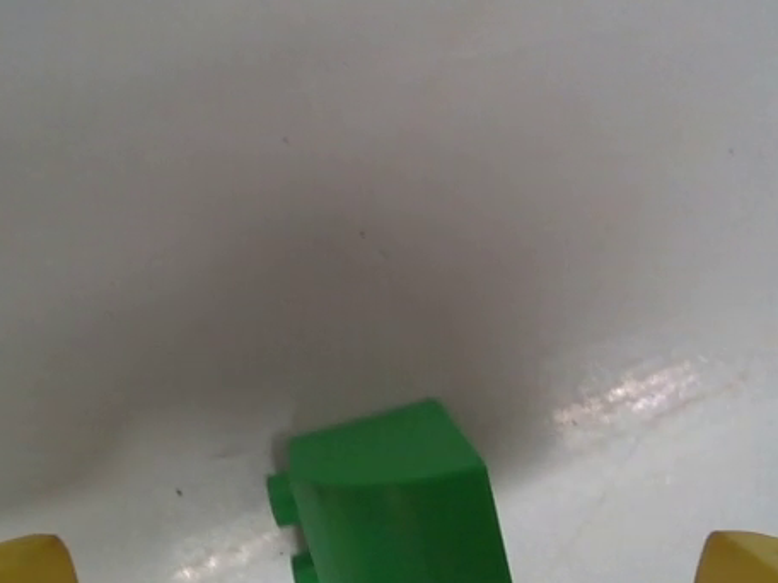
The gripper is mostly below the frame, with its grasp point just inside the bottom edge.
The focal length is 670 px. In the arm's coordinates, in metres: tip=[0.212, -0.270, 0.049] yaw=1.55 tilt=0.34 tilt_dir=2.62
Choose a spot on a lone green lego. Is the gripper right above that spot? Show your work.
Lone green lego: pixel (405, 534)
Where the gripper would land: (378, 551)
Offset right in the image ~ 0.004 m
Offset up in the image ~ 0.003 m
Image right, in the arm's axes = (cos(yaw), sin(yaw)) = (cos(1.55), sin(1.55)) = (0.021, 1.000)
Image up, in the arm's axes = (-sin(yaw), cos(yaw)) = (-1.000, 0.021)
Move = offset right * image right + offset up * image up = 0.004 * (0.021, 1.000) + 0.003 * (-1.000, 0.021) = (-0.003, 0.004) m
New position = tip + move = (0.212, -0.270) + (-0.003, 0.004) = (0.209, -0.266) m
Length of the move = sqrt((-0.003)**2 + 0.004**2) = 0.005 m
Lined up (within 0.02 m)? 0.005 < 0.02, so yes
